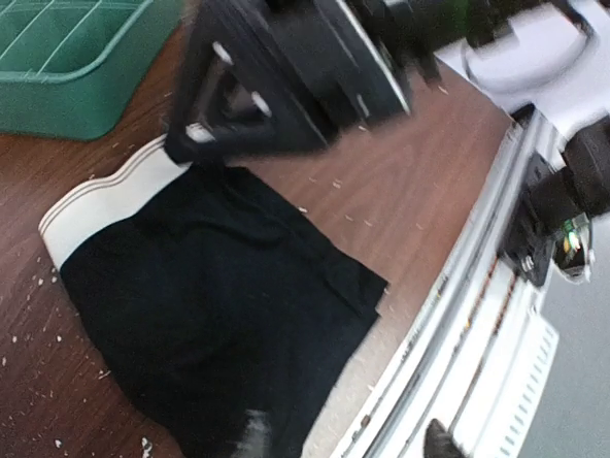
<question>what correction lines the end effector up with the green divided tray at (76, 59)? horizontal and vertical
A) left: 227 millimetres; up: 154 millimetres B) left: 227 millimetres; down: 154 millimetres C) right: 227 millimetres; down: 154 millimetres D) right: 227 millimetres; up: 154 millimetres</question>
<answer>A</answer>
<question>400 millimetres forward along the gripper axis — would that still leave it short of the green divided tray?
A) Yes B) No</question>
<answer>B</answer>
